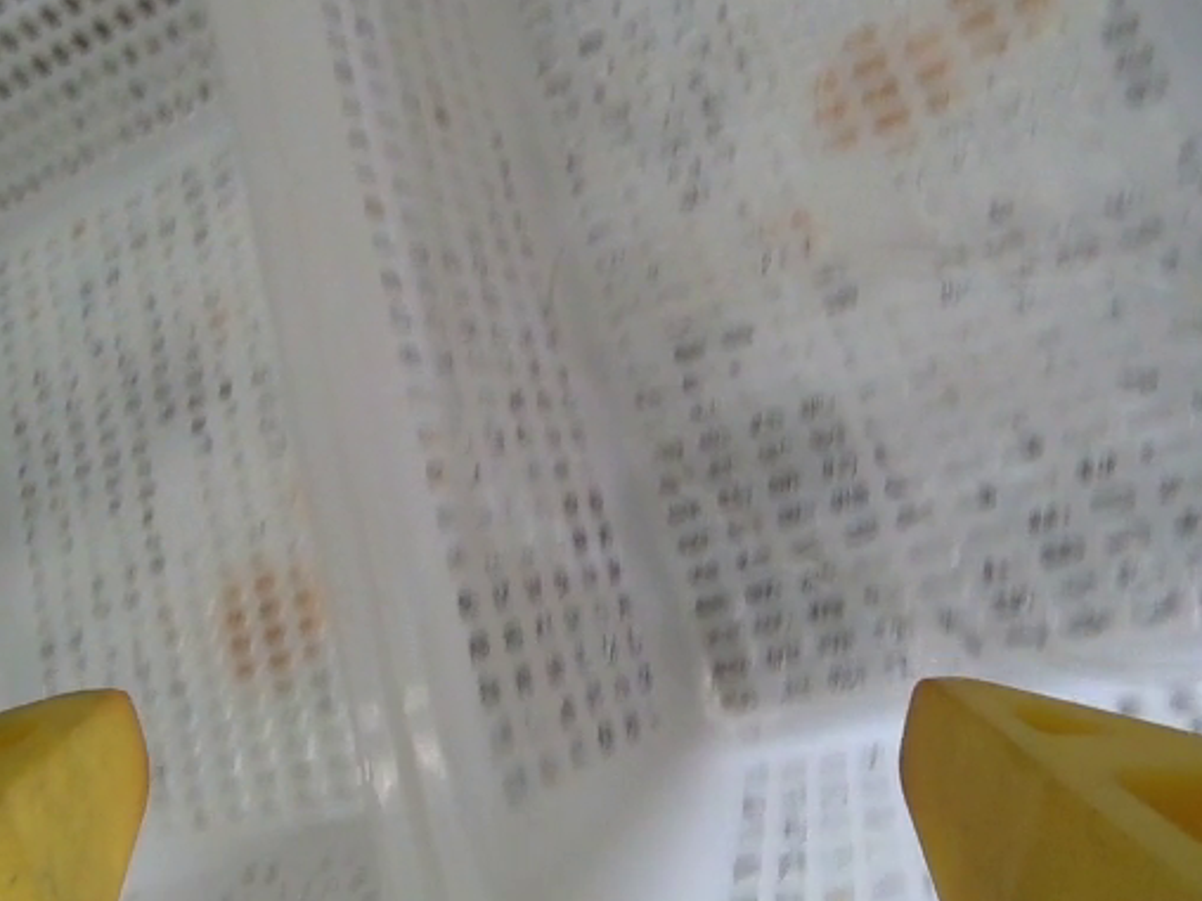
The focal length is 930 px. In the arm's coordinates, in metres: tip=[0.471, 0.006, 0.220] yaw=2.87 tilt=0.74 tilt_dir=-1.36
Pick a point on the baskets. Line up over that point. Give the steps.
Baskets: at (318, 287)
Where the gripper would land: (778, 620)
Gap right in the image ≈ -0.092 m
Gap up in the image ≈ 0.084 m
Image right, in the arm's axes = (cos(yaw), sin(yaw)) = (cos(2.87), sin(2.87)) = (-0.963, 0.268)
Image up, in the arm's axes = (-sin(yaw), cos(yaw)) = (-0.268, -0.963)
Move = gap right * image right + gap up * image up = -0.092 * (-0.963, 0.268) + 0.084 * (-0.268, -0.963) = (0.066, -0.106) m
New position = tip + move = (0.471, 0.006) + (0.066, -0.106) = (0.537, -0.100) m
Distance to move = sqrt(0.066^2 + (-0.106)^2) = 0.125 m
Already lined up (within 0.02 m)? 0.125 >= 0.02, so no
